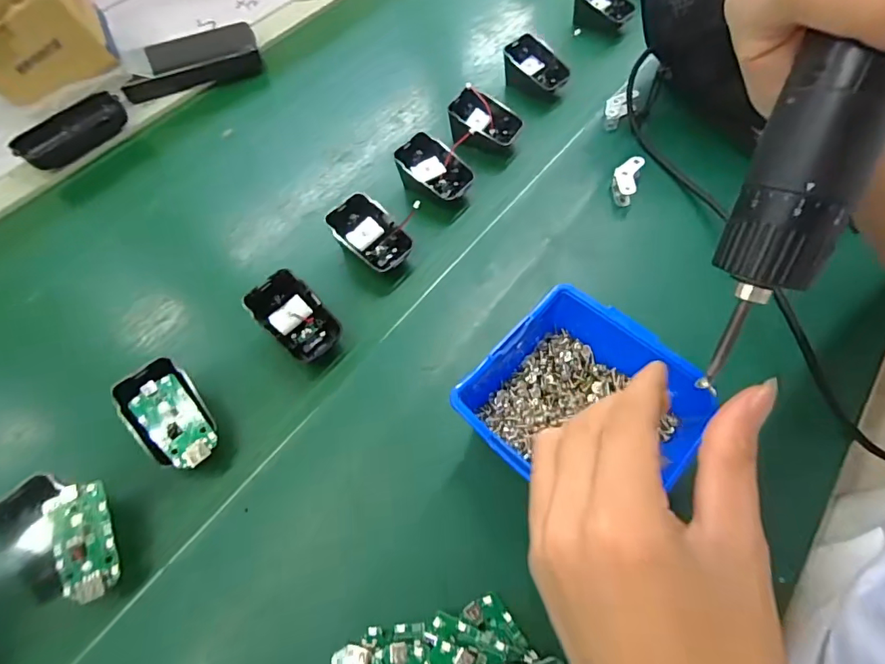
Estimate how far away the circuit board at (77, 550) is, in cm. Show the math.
Endpoints: (69, 485), (95, 600)
Real size: about 6.9 cm
Size in pixels = sqrt((95 - 69)^2 + (600 - 485)^2) = 118 px
Focal length: about 470 px
Depth = focal length * real size / size in pixels = 470 * 6.9 / 118 = 27.5 cm
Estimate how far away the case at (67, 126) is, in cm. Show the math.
Endpoints: (15, 156), (117, 97)
Real size: about 12.5 cm
Size in pixels = sqrt((117 - 15)^2 + (156 - 97)^2) = 118 px
Depth = focal length * real size / size in pixels = 470 * 12.5 / 118 = 49.8 cm
